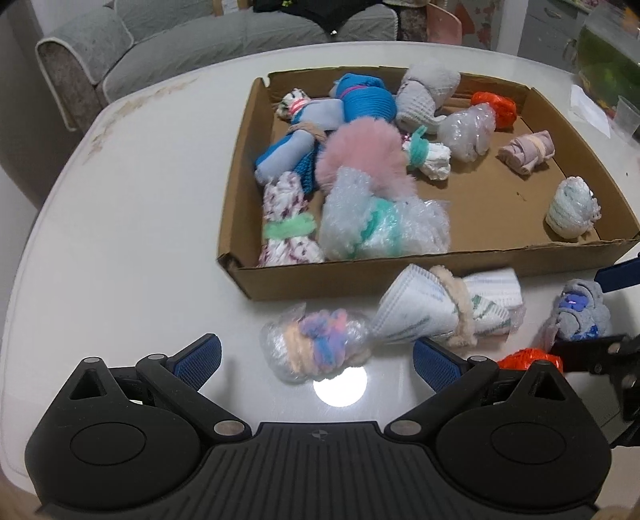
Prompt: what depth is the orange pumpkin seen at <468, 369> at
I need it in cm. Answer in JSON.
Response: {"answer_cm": null}

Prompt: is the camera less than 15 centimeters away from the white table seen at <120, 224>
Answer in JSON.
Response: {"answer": false}

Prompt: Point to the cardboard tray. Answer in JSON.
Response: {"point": [360, 279]}

